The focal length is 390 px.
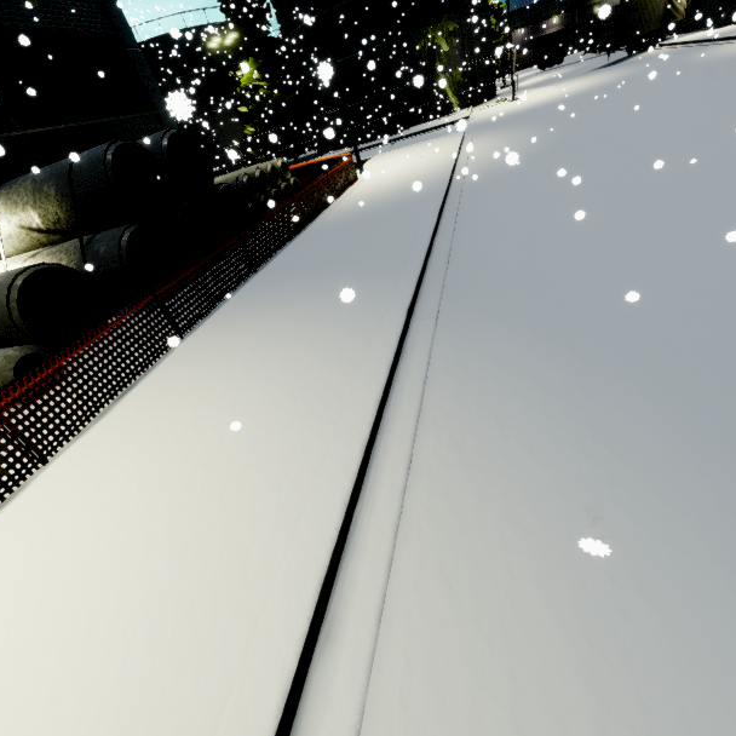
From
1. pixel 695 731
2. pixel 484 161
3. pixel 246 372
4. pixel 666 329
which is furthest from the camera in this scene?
pixel 484 161

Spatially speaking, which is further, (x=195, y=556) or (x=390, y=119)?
(x=390, y=119)

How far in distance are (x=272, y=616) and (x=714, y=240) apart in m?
7.24

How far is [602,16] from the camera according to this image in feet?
18.3

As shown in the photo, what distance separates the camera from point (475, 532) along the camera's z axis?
3022 millimetres

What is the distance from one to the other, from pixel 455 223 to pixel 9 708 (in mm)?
10004

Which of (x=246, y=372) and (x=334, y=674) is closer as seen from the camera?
(x=334, y=674)

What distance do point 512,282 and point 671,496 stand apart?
13.3 ft

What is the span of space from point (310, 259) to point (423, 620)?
819 centimetres

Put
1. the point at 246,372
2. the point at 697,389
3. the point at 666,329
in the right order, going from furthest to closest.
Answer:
the point at 246,372 > the point at 666,329 > the point at 697,389

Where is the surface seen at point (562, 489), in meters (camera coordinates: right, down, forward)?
(1.57, 0.98, 3.11)

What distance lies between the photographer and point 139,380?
6.40 m

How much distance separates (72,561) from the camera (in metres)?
3.59

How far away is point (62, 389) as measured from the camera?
17.5ft

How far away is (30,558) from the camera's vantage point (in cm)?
377

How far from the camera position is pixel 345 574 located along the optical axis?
297cm

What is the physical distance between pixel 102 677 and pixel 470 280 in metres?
6.47

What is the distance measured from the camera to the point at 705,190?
6.97m

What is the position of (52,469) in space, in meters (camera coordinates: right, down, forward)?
(-4.00, 1.28, 4.96)

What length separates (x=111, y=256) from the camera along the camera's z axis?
9.52m

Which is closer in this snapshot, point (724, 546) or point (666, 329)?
point (724, 546)

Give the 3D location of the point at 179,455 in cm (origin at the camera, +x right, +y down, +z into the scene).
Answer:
(-214, 100, 444)

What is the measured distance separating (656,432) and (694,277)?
115 inches
